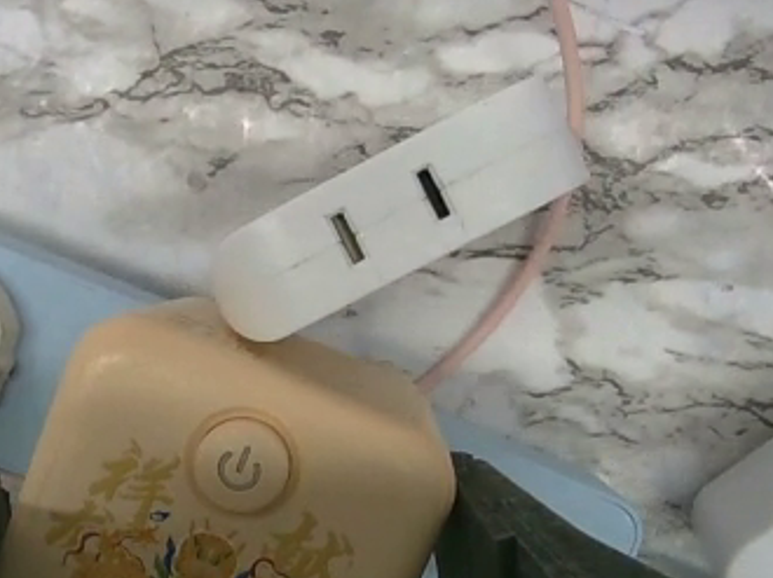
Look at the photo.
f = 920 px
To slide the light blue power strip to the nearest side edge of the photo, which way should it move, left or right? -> Left
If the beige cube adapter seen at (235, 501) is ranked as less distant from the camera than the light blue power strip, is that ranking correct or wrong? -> Correct
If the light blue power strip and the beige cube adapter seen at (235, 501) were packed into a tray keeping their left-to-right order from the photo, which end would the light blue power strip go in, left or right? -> Left
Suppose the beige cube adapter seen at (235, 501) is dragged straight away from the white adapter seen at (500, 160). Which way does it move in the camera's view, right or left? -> Left
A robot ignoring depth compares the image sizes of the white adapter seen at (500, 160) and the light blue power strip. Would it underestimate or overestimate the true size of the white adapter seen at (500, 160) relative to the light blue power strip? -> Overestimate
